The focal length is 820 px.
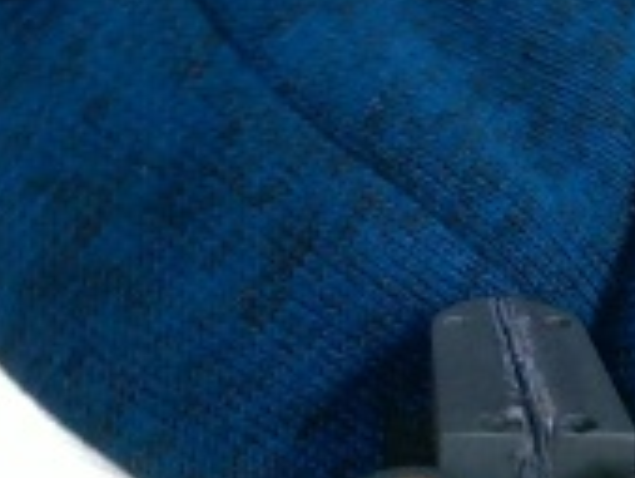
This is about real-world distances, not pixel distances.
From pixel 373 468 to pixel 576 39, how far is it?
0.066m

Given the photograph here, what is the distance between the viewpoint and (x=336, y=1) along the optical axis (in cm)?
13.5

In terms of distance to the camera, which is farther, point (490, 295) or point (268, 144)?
point (268, 144)

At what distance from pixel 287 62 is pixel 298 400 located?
5.9 centimetres

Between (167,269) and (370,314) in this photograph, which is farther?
(167,269)

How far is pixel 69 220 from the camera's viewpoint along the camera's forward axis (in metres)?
0.123

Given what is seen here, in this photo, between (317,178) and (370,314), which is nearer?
(370,314)

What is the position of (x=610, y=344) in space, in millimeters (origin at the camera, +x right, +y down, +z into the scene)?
(37, 13, 99)

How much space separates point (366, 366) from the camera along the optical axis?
9.4 centimetres

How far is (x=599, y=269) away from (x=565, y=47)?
0.033m

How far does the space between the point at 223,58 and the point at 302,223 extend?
0.098ft

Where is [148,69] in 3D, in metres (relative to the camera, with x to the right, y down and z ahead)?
(-0.025, -0.025, 0.130)

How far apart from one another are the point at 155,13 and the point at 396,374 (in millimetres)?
72

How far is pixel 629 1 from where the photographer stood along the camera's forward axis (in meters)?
0.118

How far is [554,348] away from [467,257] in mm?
17

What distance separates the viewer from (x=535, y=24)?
0.122 metres

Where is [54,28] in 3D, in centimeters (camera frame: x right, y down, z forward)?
(-3.9, -3.2, 13.4)

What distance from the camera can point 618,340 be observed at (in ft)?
0.323

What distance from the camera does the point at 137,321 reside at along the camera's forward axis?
0.386 feet

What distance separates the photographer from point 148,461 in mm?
114

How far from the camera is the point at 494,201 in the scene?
106 millimetres
